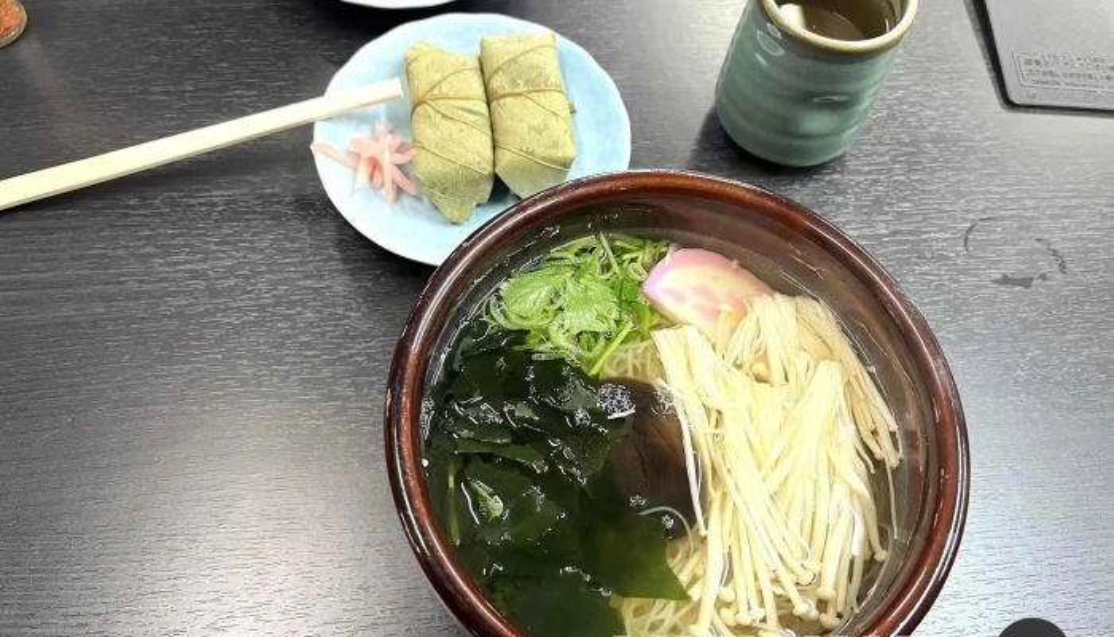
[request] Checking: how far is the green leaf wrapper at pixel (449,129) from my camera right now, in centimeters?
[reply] Approximately 51.7 centimeters.
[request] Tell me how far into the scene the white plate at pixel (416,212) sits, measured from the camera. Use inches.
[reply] Around 20.2 inches.
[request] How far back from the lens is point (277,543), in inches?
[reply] 18.1 inches or so.
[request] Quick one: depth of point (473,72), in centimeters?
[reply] 53.3 centimeters.
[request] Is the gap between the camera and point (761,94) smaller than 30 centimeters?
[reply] No.
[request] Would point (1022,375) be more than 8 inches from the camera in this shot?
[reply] Yes.
